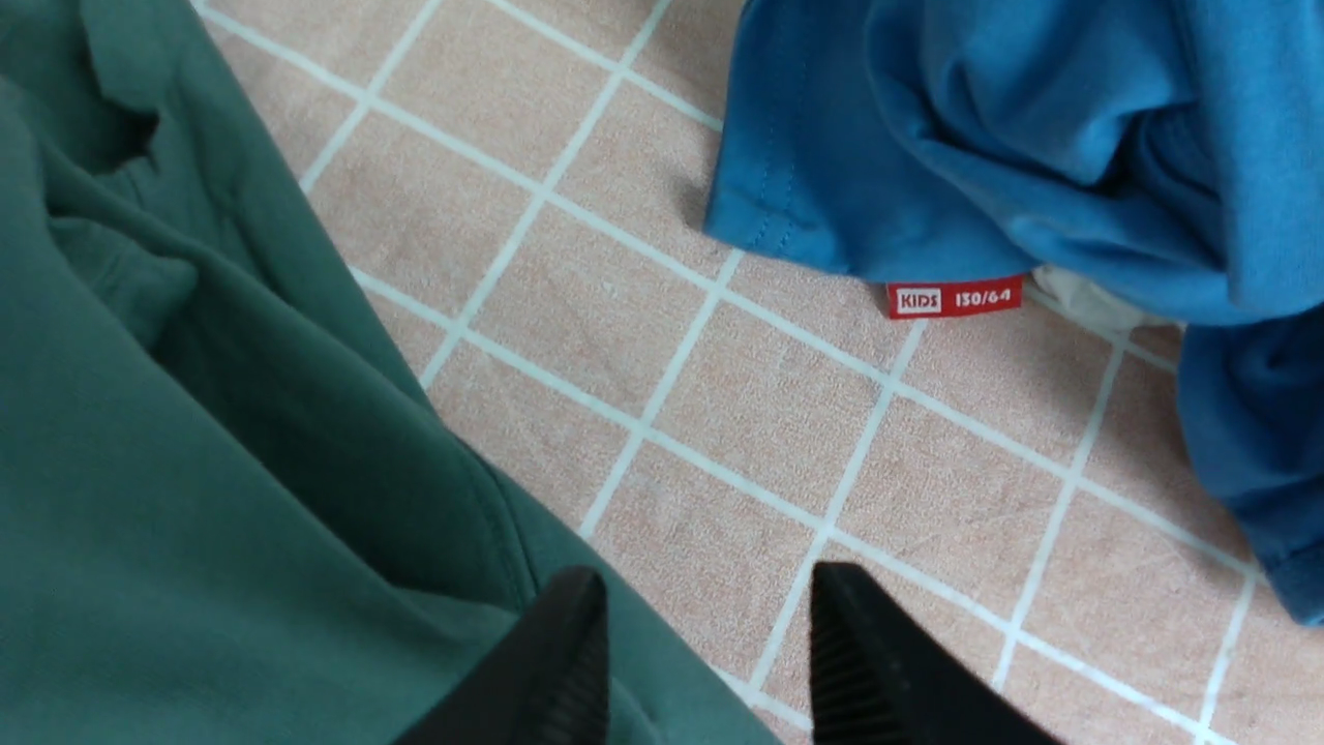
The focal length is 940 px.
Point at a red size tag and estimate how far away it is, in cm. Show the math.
Position in the image: (916, 298)
Edges: (889, 302), (1021, 294)
Size in the image = sqrt((1021 - 889)^2 + (302 - 294)^2) = 132 px
Actual size ≈ 3.0 cm
Depth = focal length * actual size / size in the image = 940 * 3.0 / 132 = 21.4 cm
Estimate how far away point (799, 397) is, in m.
0.219
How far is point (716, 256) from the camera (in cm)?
22.6
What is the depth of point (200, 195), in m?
0.204
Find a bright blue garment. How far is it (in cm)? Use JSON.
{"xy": [972, 138], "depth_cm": 17.0}
